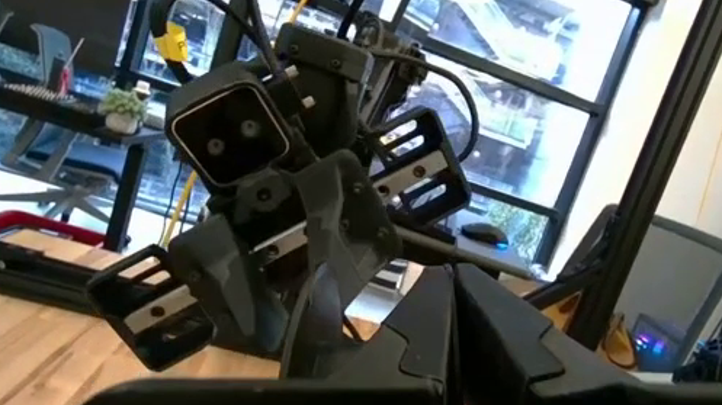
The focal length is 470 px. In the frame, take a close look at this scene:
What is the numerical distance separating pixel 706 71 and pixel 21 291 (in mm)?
833

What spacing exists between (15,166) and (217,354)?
8.157 feet

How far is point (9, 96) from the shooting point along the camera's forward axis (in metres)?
1.638

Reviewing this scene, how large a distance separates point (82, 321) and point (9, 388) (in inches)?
4.77

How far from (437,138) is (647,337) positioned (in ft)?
4.325

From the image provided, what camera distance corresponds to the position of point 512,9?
3230mm

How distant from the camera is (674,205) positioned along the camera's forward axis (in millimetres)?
2613

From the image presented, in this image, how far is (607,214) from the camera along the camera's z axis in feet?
4.660

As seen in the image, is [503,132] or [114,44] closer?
[114,44]

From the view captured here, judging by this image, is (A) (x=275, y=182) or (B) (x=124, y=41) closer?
(A) (x=275, y=182)

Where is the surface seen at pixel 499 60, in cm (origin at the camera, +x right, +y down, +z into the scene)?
(99.3, -102.3, 329.5)

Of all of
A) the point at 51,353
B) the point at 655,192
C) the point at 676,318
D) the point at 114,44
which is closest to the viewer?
the point at 51,353

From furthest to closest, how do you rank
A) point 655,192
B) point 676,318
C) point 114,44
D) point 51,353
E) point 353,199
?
point 114,44 > point 676,318 > point 655,192 > point 51,353 > point 353,199

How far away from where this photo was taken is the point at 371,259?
217 millimetres

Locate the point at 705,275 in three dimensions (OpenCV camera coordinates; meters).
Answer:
(0.892, 0.189, 1.139)

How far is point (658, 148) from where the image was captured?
0.550 m

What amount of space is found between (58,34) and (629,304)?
2.876 m

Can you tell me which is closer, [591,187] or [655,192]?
[655,192]

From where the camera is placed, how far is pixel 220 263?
203 mm

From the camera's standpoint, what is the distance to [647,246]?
1.306 meters

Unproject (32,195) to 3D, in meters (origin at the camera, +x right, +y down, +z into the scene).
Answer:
(-1.723, -0.039, 2.614)

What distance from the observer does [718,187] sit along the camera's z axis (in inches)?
101.79

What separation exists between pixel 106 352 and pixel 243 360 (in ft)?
0.453
